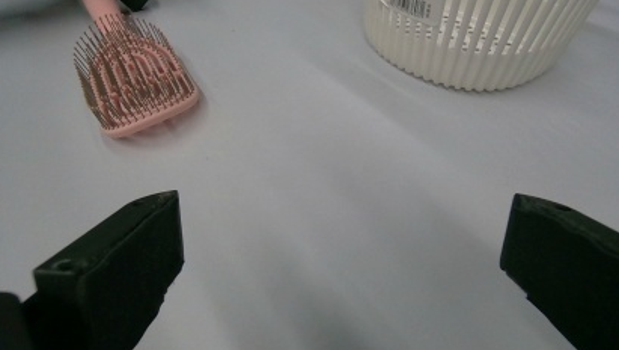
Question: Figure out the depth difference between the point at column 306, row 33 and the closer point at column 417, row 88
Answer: 55 millimetres

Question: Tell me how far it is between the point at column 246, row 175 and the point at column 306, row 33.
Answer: 158 millimetres

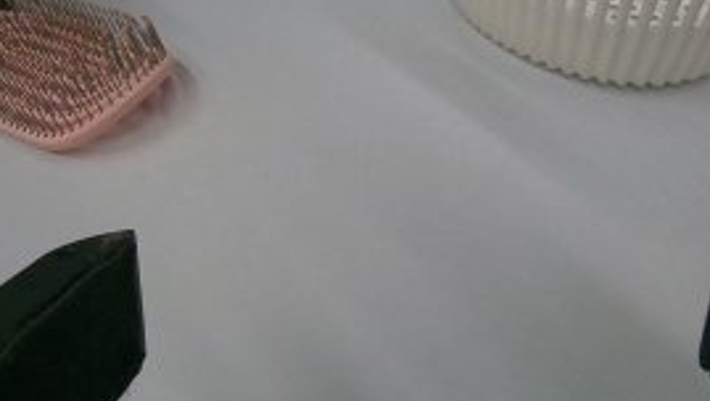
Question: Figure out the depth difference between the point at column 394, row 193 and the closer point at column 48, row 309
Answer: 143 millimetres

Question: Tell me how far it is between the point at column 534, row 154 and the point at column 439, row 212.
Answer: 46 millimetres

